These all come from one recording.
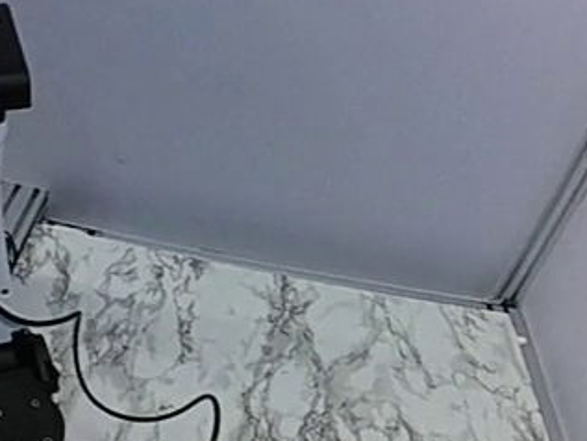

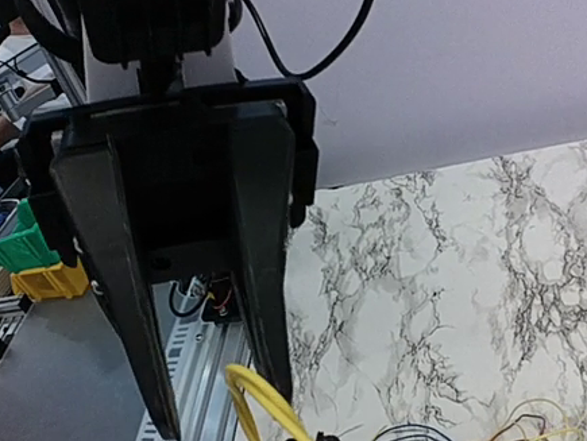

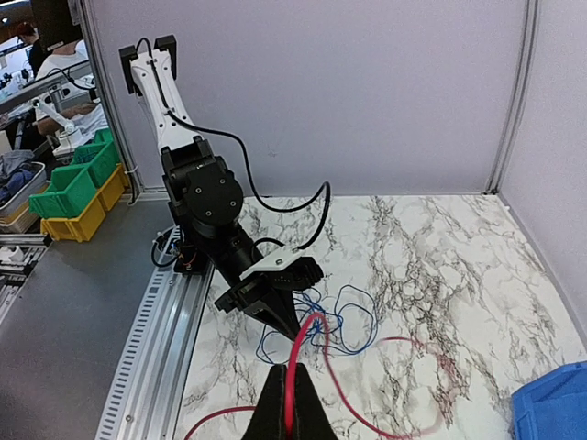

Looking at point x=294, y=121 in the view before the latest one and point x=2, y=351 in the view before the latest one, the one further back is point x=2, y=351 in the view before the latest one.
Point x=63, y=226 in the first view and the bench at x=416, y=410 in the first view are 0.52 meters apart.
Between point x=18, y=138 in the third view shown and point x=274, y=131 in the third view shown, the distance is 3.36 meters.
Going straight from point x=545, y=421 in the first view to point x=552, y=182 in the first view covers 0.34 meters.
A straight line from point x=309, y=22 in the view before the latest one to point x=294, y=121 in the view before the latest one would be 0.55 meters long.
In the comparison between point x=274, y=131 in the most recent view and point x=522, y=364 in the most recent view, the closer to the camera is point x=522, y=364 in the most recent view.
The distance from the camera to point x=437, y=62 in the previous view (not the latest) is 0.66 meters.
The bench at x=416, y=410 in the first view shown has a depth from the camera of 0.75 meters.
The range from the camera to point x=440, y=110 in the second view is 0.70 meters.
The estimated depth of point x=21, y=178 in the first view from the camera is 0.87 meters.
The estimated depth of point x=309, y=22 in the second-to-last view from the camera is 0.65 meters.
